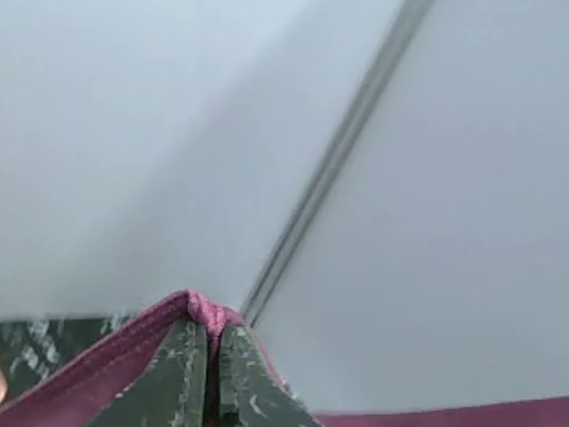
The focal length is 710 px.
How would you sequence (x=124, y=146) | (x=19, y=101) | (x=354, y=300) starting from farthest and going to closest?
(x=354, y=300)
(x=124, y=146)
(x=19, y=101)

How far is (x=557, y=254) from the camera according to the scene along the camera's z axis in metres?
0.935

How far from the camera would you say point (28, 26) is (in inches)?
30.03

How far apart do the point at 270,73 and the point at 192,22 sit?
16.8 centimetres

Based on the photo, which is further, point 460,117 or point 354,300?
point 354,300

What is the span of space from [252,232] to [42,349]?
1.339 ft

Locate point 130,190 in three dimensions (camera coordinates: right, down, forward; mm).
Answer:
(-218, -32, 992)

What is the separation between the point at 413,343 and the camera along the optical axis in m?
1.071

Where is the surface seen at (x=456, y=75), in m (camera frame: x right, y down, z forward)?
(0.244, -0.196, 1.045)

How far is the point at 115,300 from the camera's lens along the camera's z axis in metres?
1.105

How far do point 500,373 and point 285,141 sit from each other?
1.522ft

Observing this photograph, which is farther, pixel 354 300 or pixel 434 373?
pixel 354 300

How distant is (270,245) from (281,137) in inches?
8.94

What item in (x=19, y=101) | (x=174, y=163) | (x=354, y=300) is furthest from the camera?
(x=354, y=300)

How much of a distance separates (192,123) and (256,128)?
0.119 metres

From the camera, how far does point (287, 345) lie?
127.2cm

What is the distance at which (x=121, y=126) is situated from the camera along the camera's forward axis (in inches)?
36.21

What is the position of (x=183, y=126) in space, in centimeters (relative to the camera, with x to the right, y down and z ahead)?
(-14.2, -12.0, 98.3)

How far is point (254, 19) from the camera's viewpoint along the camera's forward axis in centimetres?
94.7

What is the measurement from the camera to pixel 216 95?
3.231ft

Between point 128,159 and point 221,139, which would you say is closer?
point 128,159

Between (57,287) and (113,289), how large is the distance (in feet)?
0.323

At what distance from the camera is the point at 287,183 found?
3.909 ft
